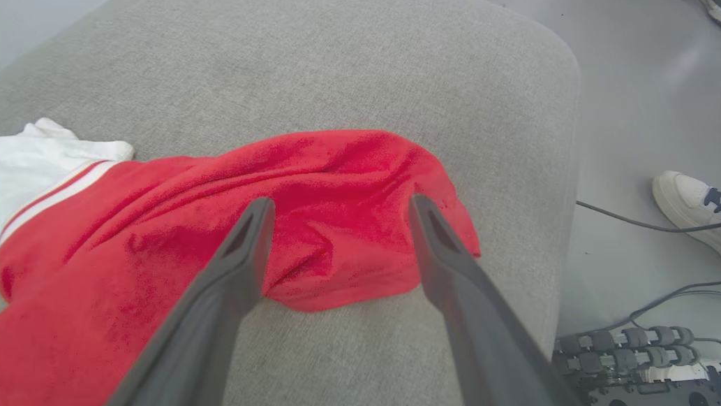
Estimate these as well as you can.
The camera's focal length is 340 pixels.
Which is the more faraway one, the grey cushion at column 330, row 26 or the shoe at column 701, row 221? shoe
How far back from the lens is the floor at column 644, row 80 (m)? 1.016
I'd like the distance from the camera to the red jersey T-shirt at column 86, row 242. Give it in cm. 15.2
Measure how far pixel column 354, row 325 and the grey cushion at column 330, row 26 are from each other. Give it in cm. 27.8
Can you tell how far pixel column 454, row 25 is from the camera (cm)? 35.8
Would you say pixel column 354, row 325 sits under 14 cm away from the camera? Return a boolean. false
